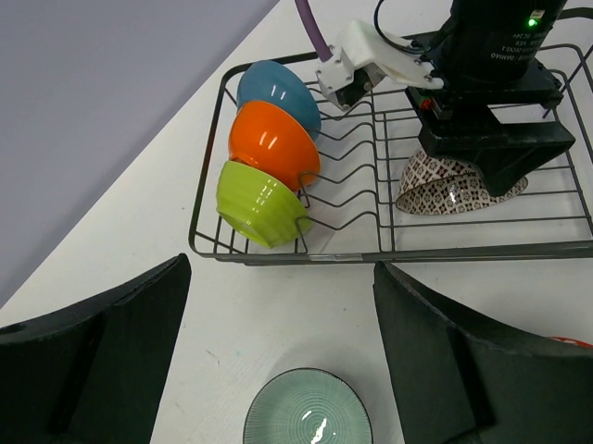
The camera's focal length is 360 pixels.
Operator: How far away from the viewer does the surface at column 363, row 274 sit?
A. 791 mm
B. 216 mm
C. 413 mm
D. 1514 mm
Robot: C. 413 mm
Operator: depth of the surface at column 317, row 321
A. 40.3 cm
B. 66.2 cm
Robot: A. 40.3 cm
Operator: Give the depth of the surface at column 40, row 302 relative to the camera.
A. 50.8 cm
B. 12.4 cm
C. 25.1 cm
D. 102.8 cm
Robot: A. 50.8 cm
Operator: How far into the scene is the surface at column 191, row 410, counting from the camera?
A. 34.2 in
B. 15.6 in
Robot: B. 15.6 in
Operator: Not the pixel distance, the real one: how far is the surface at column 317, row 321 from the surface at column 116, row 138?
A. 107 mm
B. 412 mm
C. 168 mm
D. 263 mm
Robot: B. 412 mm
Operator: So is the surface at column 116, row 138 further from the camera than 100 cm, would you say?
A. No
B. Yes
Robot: A. No
